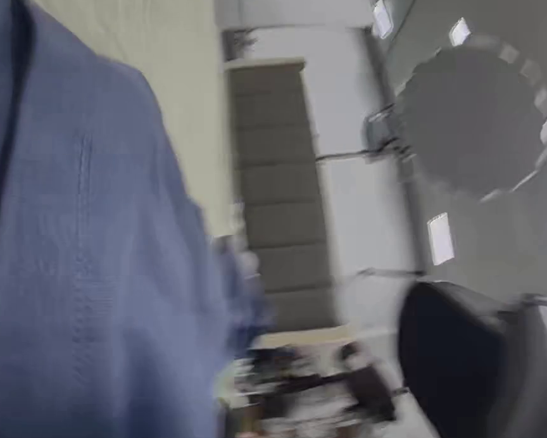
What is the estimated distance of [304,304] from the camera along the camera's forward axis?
4.294ft

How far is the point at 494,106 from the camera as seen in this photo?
1.576m

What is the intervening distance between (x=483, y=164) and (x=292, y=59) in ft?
3.584

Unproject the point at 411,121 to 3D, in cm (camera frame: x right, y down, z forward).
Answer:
(73.0, -46.8, 176.1)

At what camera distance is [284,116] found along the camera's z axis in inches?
57.26

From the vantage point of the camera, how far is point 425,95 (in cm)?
171.9

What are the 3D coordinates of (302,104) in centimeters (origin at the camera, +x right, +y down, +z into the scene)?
(13.3, -48.2, 147.8)

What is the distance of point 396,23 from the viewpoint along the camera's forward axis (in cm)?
890.2

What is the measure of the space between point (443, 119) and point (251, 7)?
2168mm

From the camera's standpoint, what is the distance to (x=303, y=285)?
131.8 centimetres

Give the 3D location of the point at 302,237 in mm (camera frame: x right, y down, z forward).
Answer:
(107, 69, 1352)

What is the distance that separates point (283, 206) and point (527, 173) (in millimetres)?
1254

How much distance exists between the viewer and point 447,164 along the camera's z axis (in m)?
1.700

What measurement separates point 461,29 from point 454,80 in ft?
20.313

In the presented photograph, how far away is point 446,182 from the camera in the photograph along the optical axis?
171.0 centimetres

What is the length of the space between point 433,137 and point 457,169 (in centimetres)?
20.9

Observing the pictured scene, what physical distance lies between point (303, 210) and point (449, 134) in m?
0.922

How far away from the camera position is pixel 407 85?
175.9 cm
